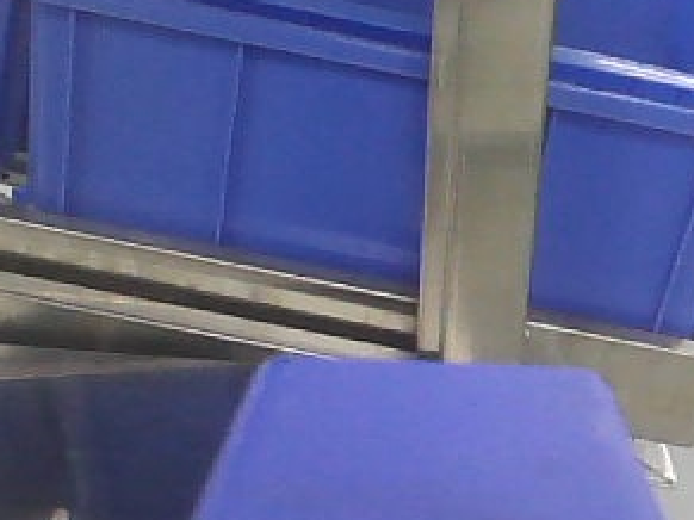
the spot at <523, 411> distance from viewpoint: 11 cm
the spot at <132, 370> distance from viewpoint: 69 cm
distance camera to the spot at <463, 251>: 68 cm
